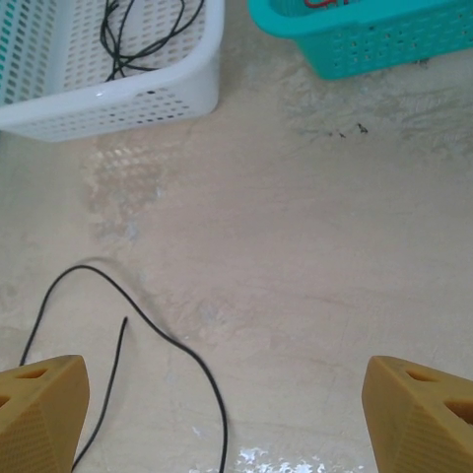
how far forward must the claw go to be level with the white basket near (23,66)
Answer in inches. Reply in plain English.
The remaining forward travel before the fingers are even with the white basket near (23,66) is 14.3 inches.

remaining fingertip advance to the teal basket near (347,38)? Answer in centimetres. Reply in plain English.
Counting only the direction the gripper points, the teal basket near (347,38) is ahead of the jaw tips by 22.2 centimetres.

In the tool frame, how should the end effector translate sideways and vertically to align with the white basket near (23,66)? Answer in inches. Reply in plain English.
To center the white basket near (23,66) on the tool axis, the gripper moves 8.4 inches left and 1.9 inches up.

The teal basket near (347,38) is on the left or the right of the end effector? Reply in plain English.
The side of the gripper that the teal basket near (347,38) is on is the right.

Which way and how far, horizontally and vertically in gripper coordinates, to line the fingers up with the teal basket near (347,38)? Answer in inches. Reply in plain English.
To line the gripper up with the teal basket near (347,38) in its own frame, it should move 3.1 inches right and 2.9 inches up.

